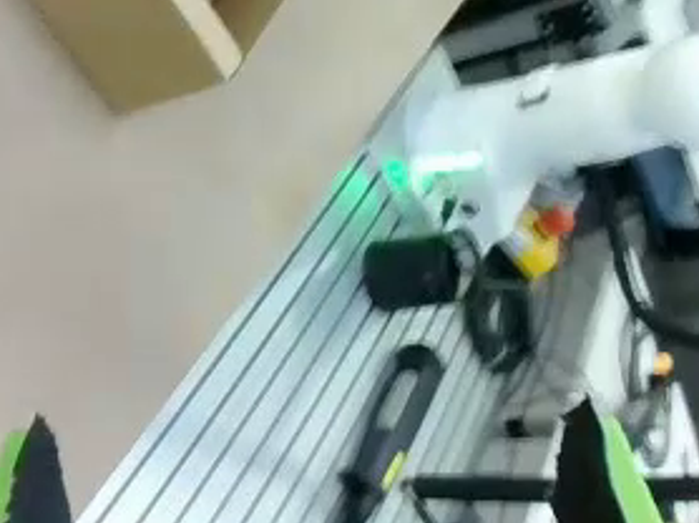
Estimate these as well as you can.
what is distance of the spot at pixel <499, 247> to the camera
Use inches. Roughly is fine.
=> 45in from the camera.
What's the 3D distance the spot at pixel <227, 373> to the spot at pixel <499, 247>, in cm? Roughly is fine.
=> It's about 49cm.
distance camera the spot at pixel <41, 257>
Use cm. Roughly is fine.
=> It's 45cm away.
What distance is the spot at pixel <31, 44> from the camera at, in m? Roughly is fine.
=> 0.46m or so.
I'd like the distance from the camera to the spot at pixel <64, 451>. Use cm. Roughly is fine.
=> It's 45cm away.
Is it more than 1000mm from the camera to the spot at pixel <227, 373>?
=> No
